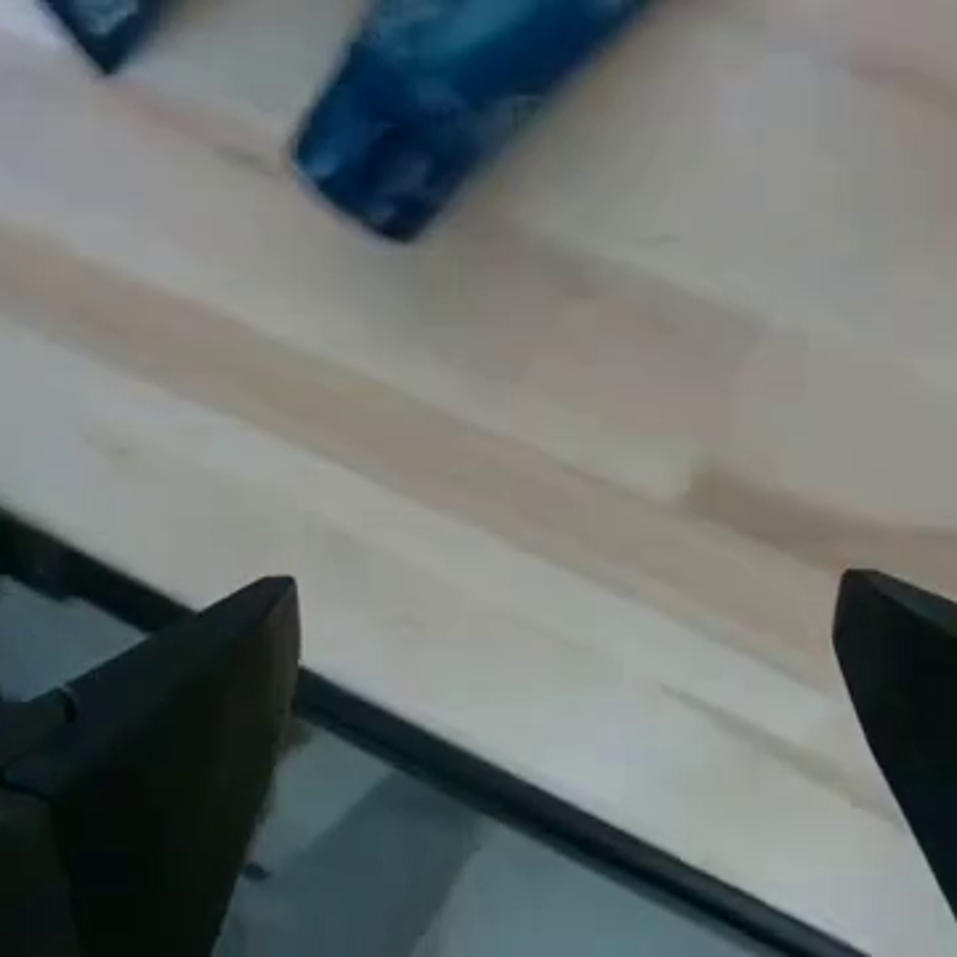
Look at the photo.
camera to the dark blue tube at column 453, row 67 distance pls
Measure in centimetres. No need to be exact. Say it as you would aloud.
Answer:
thirteen centimetres
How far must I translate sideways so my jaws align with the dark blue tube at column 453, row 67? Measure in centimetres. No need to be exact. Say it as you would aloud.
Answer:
two centimetres to the left
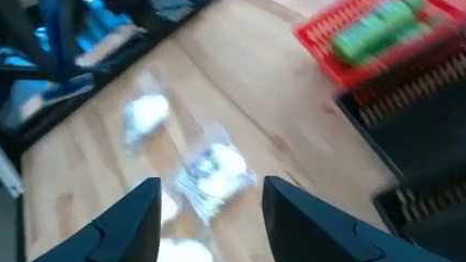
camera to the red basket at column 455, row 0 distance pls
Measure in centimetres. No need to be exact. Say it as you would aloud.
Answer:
thirty-five centimetres
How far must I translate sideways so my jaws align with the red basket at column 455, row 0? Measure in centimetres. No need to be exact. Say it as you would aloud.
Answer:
twenty-six centimetres to the right
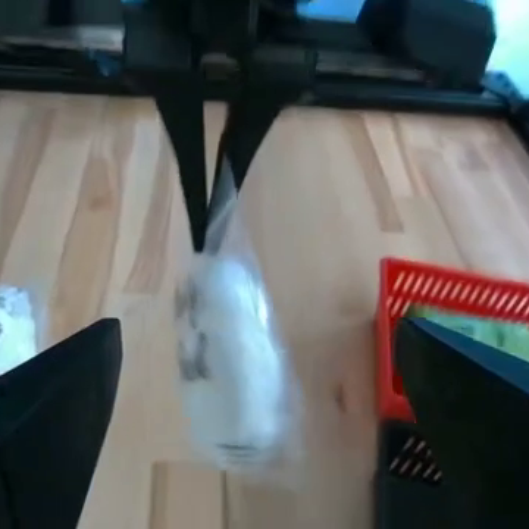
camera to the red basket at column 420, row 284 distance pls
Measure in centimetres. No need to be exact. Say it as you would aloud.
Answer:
thirty-six centimetres
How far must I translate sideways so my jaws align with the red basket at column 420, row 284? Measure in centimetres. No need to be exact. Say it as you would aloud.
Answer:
thirteen centimetres to the right
